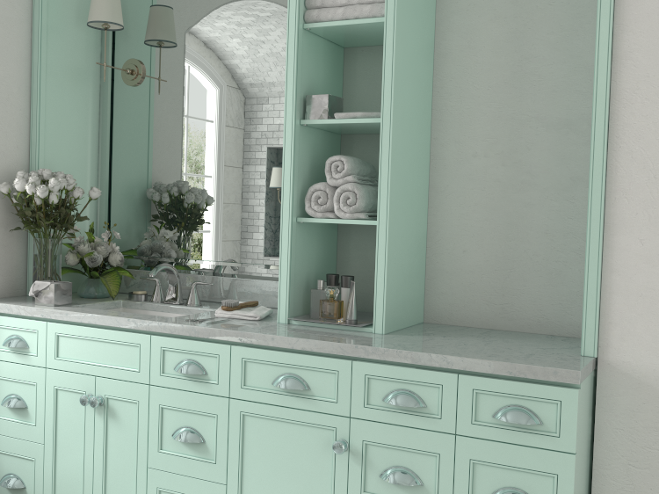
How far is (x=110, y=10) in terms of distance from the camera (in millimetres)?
3960

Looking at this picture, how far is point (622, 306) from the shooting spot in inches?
106

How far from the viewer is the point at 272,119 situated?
3.83m

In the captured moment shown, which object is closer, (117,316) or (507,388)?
(507,388)

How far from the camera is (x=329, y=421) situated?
291 centimetres

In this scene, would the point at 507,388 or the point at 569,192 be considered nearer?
the point at 507,388

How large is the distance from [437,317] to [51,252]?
1872 millimetres

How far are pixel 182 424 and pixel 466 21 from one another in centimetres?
210

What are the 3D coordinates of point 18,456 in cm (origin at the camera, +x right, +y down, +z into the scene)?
(-144, 97, 367)

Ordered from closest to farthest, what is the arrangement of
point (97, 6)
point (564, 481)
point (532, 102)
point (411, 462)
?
point (564, 481), point (411, 462), point (532, 102), point (97, 6)

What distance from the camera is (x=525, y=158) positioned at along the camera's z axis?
10.7ft

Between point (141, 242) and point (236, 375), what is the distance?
1.41m

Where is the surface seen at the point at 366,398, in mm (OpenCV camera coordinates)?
(136, 552, 2835)

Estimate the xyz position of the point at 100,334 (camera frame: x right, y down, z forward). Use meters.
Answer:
(-0.99, 0.38, 3.42)

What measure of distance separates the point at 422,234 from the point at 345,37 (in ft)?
3.06

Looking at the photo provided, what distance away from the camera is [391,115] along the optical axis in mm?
3068

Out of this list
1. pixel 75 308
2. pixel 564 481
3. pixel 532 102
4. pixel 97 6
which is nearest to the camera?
pixel 564 481

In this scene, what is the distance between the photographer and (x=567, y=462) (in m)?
2.51

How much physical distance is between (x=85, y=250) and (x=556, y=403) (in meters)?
2.48

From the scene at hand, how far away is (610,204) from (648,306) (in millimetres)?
376

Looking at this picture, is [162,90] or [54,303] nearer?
[54,303]

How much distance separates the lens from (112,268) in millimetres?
4042

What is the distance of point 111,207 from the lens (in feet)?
14.2
